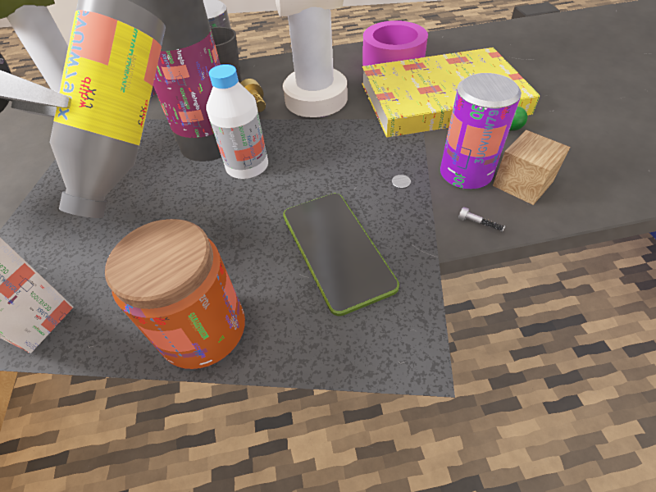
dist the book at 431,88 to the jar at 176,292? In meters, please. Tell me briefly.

Around 0.489 meters.

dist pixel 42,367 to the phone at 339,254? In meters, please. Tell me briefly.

Around 0.310 meters.

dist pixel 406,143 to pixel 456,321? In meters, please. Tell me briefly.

Around 0.848 meters.

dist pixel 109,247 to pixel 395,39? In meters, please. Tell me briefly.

Around 0.588 meters.

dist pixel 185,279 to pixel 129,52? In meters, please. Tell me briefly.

Around 0.163 meters.

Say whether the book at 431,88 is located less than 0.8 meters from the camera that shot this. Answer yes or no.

Yes.

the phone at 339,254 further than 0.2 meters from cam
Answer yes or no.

Yes.

